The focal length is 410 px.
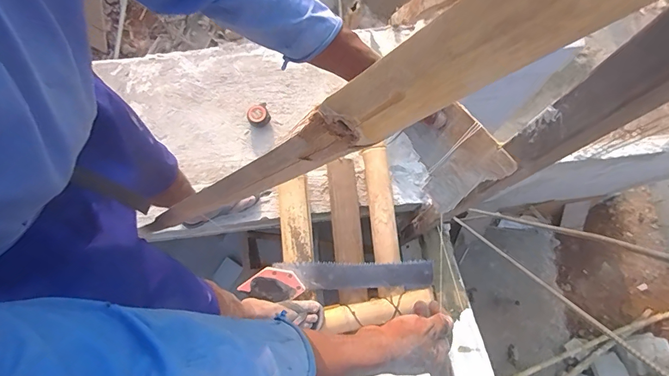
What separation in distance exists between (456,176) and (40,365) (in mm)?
421

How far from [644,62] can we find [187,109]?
4.325ft

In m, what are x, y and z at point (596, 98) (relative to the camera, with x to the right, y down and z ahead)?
(0.192, -0.066, 0.290)

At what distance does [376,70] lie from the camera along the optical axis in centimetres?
18.7

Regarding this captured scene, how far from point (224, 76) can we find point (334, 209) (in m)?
0.62

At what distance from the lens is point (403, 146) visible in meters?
1.31

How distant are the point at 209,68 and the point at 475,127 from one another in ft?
3.71

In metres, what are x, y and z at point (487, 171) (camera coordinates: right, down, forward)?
(0.176, -0.019, 0.462)

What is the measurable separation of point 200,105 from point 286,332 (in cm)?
112.3

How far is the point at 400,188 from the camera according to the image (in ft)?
3.96

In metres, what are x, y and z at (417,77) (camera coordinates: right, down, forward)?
(0.036, -0.048, 0.174)

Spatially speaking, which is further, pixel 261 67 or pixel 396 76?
pixel 261 67

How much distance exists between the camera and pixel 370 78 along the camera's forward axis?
19.1 cm

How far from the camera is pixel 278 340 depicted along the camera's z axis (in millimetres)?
381

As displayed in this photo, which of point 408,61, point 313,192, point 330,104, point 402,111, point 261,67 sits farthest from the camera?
point 261,67

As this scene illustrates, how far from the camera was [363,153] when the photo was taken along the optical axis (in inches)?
46.60

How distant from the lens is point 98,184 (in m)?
0.57

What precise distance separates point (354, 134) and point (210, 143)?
1.17 metres

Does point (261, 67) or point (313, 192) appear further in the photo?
point (261, 67)

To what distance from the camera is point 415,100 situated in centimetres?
18.7

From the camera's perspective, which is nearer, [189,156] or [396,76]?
[396,76]

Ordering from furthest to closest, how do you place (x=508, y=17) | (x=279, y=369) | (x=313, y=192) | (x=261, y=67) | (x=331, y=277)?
1. (x=261, y=67)
2. (x=313, y=192)
3. (x=331, y=277)
4. (x=279, y=369)
5. (x=508, y=17)

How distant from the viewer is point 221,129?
1.33 m
